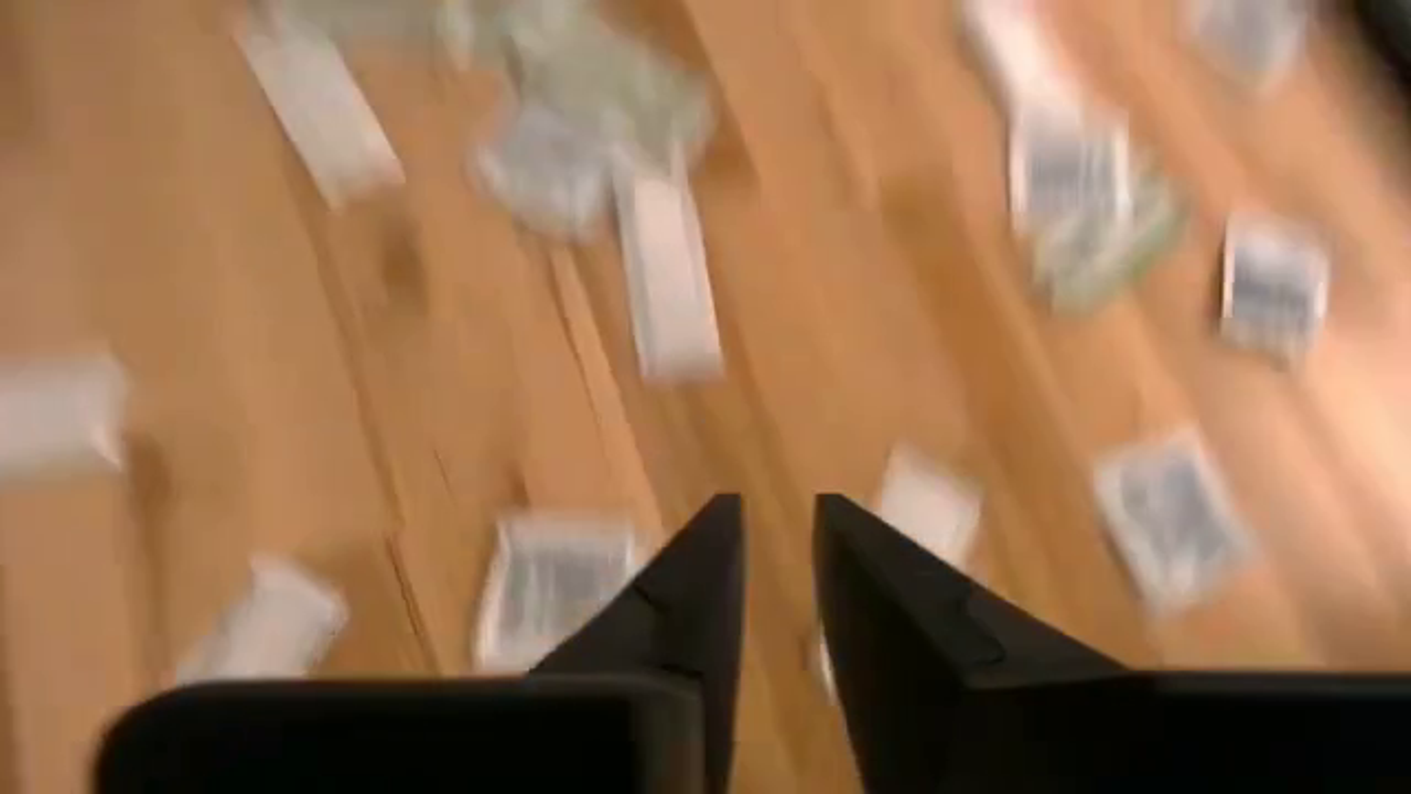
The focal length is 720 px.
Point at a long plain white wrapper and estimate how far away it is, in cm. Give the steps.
Location: (60, 395)
Edges: (56, 362), (67, 470)
Span in the image = √((67 - 56)² + (470 - 362)²) = 109 px
Real span ≈ 4.2 cm
Depth = focal length × real span / span in the image = 720 × 4.2 / 109 = 27.7 cm
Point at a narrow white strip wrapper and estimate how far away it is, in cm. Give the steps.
Location: (316, 98)
Edges: (285, 126), (356, 86)
Span in the image = √((356 - 285)² + (126 - 86)²) = 81 px
Real span ≈ 3.4 cm
Depth = focal length × real span / span in the image = 720 × 3.4 / 81 = 30.2 cm
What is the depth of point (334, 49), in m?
0.31
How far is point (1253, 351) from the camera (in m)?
0.31
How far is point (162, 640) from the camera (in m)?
0.25
